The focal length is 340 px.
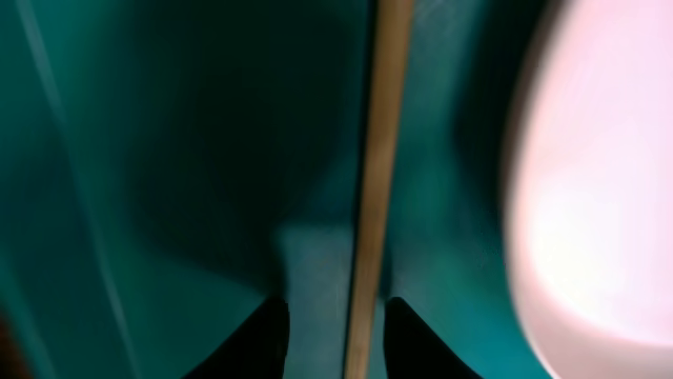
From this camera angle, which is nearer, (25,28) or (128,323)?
(25,28)

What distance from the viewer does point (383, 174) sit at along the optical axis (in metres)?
0.085

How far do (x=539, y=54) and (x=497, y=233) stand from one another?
0.151 ft

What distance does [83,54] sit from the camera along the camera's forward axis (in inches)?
2.87

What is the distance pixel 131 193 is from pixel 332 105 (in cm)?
5.5

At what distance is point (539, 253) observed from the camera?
0.310 feet

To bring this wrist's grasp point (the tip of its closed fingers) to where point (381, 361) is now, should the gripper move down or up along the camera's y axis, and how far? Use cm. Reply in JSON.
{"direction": "down", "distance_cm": 2.2}

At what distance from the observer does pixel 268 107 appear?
0.078m

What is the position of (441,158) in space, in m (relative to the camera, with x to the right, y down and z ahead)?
(0.026, -0.008, 0.085)

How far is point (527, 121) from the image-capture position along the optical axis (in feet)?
0.266

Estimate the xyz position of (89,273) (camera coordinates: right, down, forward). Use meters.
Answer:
(-0.068, 0.023, 0.092)

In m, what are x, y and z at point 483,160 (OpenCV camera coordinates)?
(0.036, -0.007, 0.085)

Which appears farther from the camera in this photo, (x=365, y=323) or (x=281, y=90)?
(x=365, y=323)

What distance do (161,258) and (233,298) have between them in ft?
0.075

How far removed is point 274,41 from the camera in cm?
7.3

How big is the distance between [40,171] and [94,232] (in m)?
0.019

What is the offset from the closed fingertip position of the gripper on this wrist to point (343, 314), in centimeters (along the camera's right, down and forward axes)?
(0.3, 0.4, 0.7)

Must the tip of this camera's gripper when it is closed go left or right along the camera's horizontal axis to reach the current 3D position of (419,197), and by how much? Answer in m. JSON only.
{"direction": "right", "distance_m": 0.022}

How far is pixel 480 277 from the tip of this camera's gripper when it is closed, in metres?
0.044

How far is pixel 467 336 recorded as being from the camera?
0.110 metres

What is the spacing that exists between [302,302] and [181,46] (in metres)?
0.073

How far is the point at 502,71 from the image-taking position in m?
0.077

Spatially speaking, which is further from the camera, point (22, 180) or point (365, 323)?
point (365, 323)

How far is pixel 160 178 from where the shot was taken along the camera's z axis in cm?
8.4

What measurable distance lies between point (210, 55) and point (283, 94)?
0.017 meters
